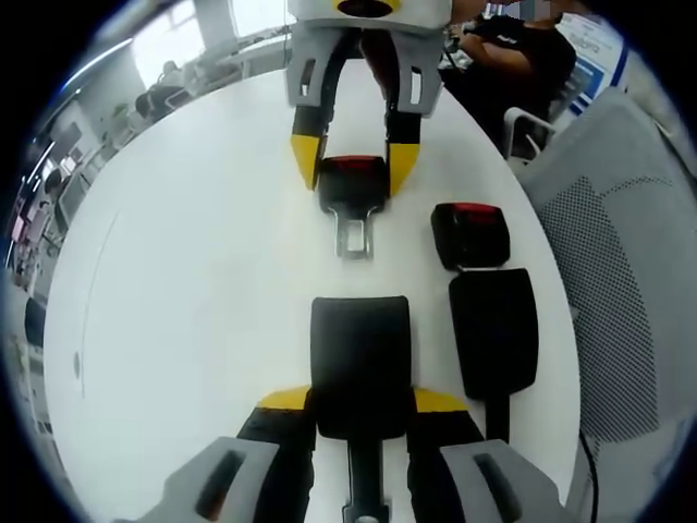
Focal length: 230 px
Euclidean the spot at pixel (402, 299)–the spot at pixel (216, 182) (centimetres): 21.2
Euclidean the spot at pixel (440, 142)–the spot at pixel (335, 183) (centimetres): 14.0
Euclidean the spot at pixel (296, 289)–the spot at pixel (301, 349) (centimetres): 3.9
